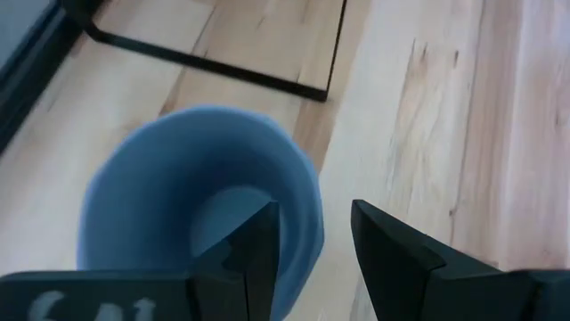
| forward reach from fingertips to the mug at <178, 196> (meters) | 0.041 |
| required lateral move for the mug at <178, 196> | left |
